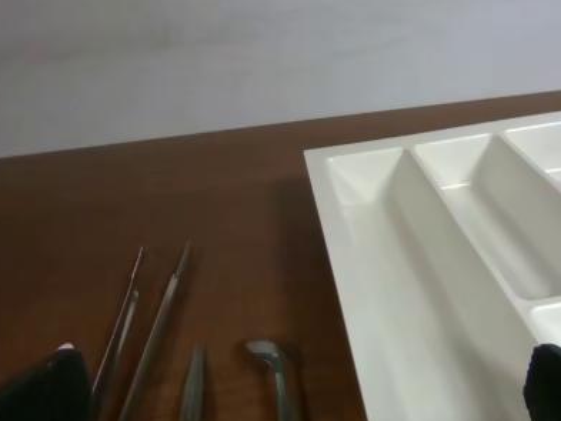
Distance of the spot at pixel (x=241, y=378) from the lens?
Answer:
289mm.
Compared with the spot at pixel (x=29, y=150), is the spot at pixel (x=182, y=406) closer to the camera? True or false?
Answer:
True.
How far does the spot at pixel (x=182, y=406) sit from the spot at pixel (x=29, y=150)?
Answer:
484mm.
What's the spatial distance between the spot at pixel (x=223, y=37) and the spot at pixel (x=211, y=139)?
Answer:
124mm.
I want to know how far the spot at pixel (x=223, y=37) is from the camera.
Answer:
559mm.
